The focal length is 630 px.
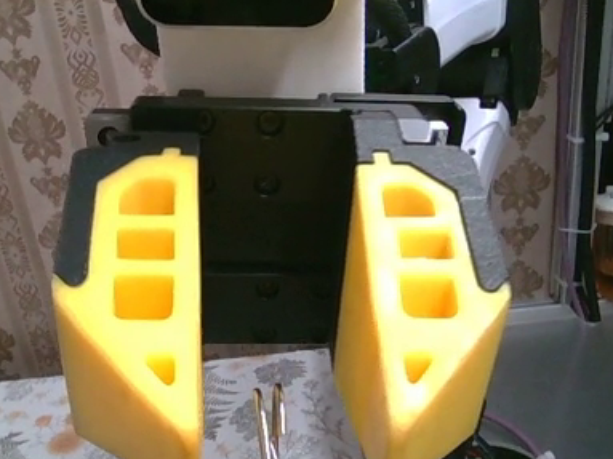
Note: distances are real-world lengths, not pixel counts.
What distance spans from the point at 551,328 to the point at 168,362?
746mm

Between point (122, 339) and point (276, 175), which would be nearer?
point (122, 339)

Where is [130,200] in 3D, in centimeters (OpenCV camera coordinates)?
(-3.5, -0.6, 12.3)

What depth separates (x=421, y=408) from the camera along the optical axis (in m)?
0.10

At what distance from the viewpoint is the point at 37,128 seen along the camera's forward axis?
716 mm

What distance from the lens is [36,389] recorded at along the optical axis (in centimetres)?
73.4

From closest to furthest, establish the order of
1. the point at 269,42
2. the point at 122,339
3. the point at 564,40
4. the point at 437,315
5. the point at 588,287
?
the point at 122,339 < the point at 437,315 < the point at 269,42 < the point at 564,40 < the point at 588,287

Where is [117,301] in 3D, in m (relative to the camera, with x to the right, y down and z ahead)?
(-0.033, 0.013, 0.107)

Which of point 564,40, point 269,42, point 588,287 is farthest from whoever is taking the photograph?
point 588,287

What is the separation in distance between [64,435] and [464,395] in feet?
2.09

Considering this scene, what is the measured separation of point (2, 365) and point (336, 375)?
0.81 meters

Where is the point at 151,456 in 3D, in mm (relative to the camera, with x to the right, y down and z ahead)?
(-25, 36, 96)

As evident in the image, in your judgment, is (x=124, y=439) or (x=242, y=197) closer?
(x=124, y=439)

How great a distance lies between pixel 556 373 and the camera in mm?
680

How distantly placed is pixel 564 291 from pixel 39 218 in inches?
26.26

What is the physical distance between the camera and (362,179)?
0.13 meters

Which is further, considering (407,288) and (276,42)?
(276,42)

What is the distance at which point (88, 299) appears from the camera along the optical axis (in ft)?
0.33

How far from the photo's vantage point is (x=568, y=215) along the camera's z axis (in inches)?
30.45

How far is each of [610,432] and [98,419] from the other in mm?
597

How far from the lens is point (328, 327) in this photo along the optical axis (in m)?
0.17

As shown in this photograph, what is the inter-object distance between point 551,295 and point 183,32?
30.65 inches

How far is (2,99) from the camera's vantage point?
2.306 ft
